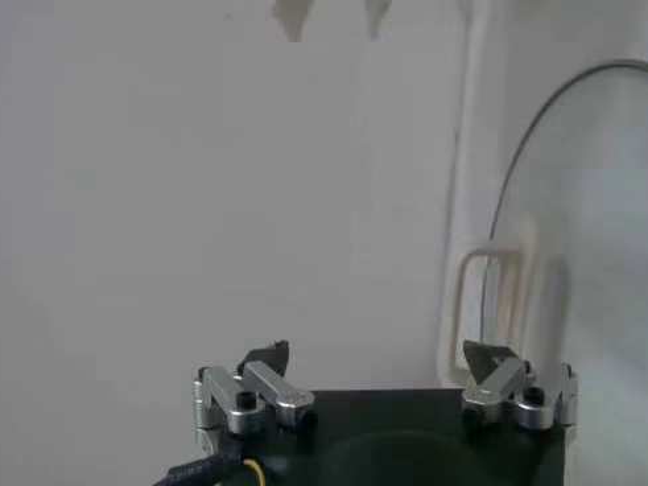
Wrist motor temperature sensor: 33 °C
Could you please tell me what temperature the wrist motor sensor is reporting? The wrist motor temperature sensor reads 33 °C.
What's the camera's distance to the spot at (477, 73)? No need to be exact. The spot at (477, 73) sits about 510 millimeters away.
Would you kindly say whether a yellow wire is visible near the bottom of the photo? Yes, there is.
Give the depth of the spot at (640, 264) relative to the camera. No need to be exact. Looks like 195 millimeters.
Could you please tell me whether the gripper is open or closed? The gripper is open, with its two fingers spread well apart.
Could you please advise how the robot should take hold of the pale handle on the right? It should line its fingers up on either side of the handle's upright bar, close gently, and then move slowly.
